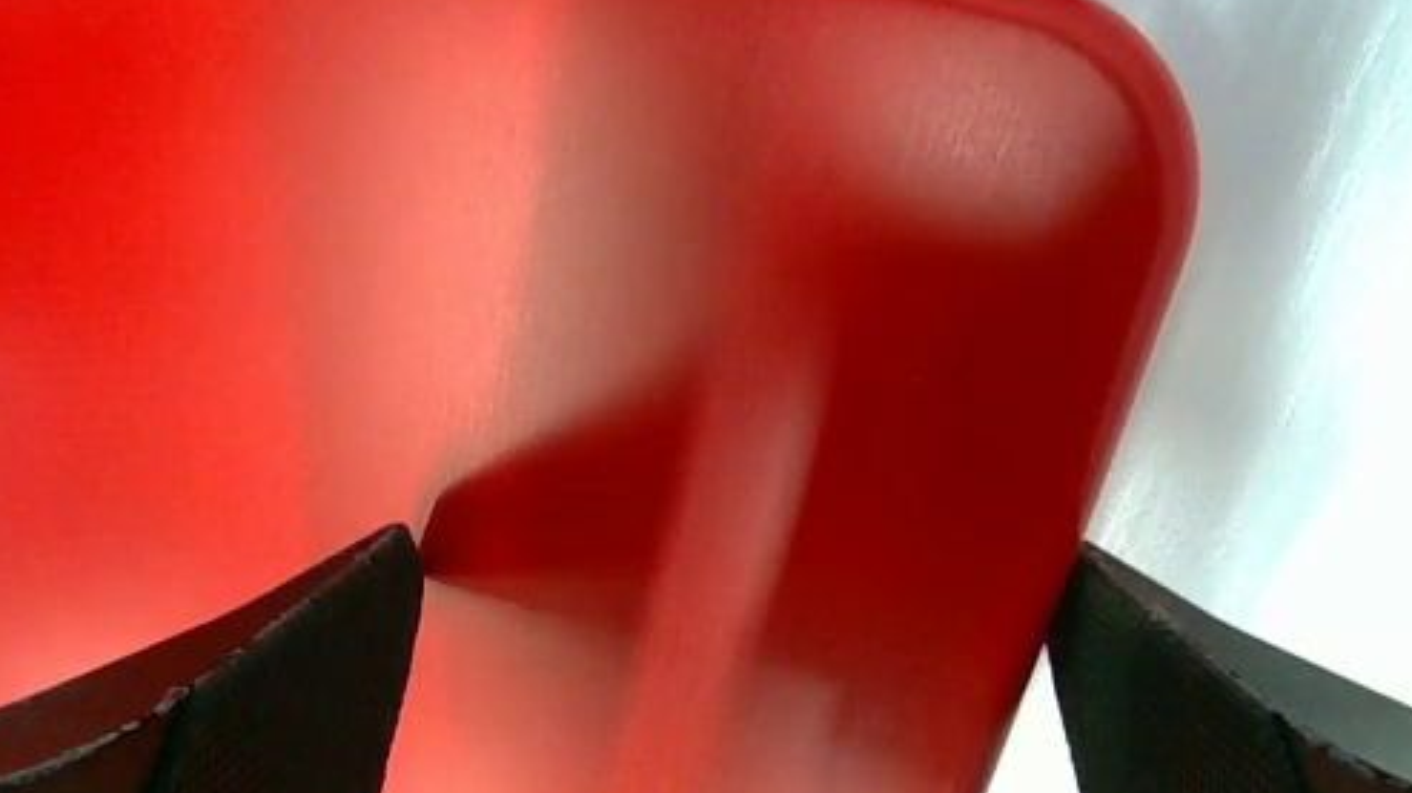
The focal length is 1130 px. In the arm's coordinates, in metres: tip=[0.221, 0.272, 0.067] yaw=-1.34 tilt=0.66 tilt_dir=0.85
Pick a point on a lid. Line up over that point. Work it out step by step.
Lid: at (405, 170)
Going straight down, the gripper lands at: (728, 560)
Gap right in the picture ≈ -0.039 m
Gap up in the picture ≈ 0.050 m
Picture right, in the arm's axes = (cos(yaw), sin(yaw)) = (cos(-1.34), sin(-1.34)) = (0.229, -0.973)
Picture up, in the arm's axes = (-sin(yaw), cos(yaw)) = (0.973, 0.229)
Move = gap right × picture right + gap up × picture up = -0.039 × (0.229, -0.973) + 0.050 × (0.973, 0.229) = (0.040, 0.049) m
New position = tip + move = (0.221, 0.272) + (0.040, 0.049) = (0.261, 0.321) m
Distance to move = √(0.040² + 0.049²) = 0.063 m
Lined up before moving (within 0.02 m)? 0.063 ≥ 0.02, so no
